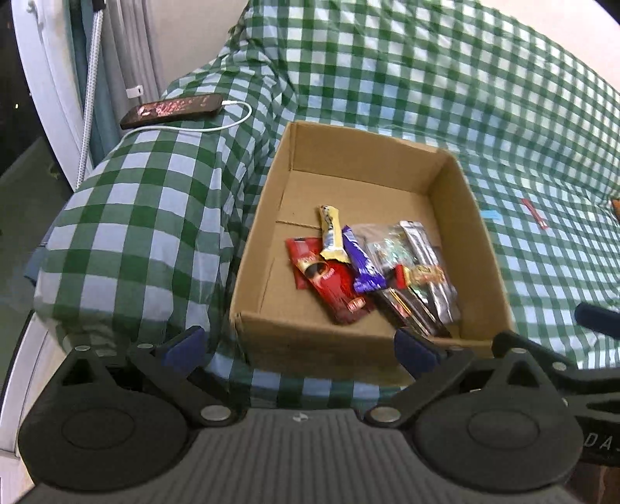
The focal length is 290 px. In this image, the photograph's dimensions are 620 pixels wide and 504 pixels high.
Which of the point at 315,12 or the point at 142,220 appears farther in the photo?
the point at 315,12

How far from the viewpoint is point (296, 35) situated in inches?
21.12

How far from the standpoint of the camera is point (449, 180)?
1.419ft

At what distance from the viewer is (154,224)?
0.891 feet

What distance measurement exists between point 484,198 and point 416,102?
0.961 feet

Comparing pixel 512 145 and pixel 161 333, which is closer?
pixel 161 333

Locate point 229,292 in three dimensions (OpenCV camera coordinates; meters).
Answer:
(-0.092, 0.042, 0.355)

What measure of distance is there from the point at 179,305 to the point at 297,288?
15.1cm

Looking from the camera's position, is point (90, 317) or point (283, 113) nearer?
point (90, 317)

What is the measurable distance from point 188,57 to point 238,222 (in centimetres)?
78.3

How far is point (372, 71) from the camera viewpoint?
22.70 inches

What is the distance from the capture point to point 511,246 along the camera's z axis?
48.3cm

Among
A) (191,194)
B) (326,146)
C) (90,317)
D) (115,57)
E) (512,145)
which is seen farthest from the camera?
(512,145)

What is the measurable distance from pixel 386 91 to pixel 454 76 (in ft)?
0.62

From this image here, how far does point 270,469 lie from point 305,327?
190 mm

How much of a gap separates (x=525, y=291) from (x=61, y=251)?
0.69 metres

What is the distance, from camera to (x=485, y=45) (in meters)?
0.46

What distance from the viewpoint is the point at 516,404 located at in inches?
2.01

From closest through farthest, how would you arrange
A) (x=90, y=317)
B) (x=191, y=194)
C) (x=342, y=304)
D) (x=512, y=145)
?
(x=90, y=317)
(x=191, y=194)
(x=342, y=304)
(x=512, y=145)

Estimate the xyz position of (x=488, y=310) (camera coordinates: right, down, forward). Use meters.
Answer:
(0.220, 0.061, 0.285)

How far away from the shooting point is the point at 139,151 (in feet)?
1.02

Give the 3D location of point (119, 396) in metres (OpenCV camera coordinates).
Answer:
(-0.047, 0.035, 0.057)

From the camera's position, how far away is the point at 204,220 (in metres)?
0.33
